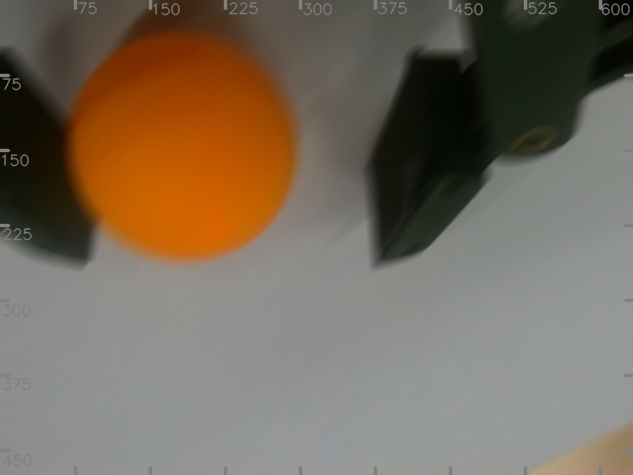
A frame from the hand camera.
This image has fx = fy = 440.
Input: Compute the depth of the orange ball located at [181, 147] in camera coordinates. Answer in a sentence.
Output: Seen from the camera, the orange ball located at [181, 147] lies at a depth of 0.067 m.
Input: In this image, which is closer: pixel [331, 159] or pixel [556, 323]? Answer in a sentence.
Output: In this photo, of pixel [331, 159] and pixel [556, 323], the one closer to the camera is pixel [331, 159].
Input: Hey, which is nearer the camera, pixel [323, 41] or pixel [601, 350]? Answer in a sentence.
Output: The nearer to the camera, of pixel [323, 41] and pixel [601, 350], is pixel [323, 41].
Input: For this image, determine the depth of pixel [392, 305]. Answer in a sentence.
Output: In this image, the depth of pixel [392, 305] is roughly 0.129 m.
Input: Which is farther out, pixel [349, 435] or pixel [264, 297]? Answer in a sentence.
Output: Seen from the camera, of pixel [349, 435] and pixel [264, 297] the further one is pixel [349, 435].
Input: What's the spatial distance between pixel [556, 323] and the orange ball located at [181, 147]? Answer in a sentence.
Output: The direct distance between pixel [556, 323] and the orange ball located at [181, 147] works out to 0.125 m.
